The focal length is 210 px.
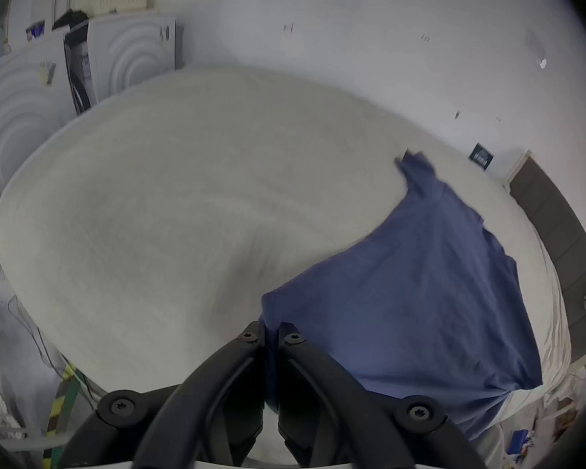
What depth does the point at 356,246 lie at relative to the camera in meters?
0.264

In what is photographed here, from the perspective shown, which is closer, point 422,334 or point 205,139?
point 422,334

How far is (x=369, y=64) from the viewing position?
75.2 cm

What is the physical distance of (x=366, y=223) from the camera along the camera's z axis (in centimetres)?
29.9

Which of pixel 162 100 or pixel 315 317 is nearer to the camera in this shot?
pixel 315 317

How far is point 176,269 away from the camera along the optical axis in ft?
0.638

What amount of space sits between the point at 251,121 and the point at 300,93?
0.344 metres

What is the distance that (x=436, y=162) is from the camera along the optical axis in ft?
1.872

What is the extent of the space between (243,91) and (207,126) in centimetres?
27.2

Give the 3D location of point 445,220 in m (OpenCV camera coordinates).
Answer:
(0.312, -0.028, 0.356)

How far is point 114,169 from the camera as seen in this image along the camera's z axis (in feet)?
0.814

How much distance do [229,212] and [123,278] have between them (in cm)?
14.9

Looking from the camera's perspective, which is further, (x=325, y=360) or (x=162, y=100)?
(x=162, y=100)

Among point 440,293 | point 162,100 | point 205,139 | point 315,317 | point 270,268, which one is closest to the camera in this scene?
point 315,317

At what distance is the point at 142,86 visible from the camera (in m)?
0.477

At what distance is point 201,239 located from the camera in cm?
22.2

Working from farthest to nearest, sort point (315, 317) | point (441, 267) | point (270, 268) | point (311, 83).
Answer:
point (311, 83) > point (441, 267) > point (270, 268) > point (315, 317)

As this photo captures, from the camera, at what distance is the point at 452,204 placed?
0.390m

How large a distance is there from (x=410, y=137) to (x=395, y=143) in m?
0.184

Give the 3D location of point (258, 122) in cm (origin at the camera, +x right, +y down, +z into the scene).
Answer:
(-7.1, -24.2, 40.5)

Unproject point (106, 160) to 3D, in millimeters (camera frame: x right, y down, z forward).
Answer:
(-328, -133, 255)

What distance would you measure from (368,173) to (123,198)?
0.419 metres

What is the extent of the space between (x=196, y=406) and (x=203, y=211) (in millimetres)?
233
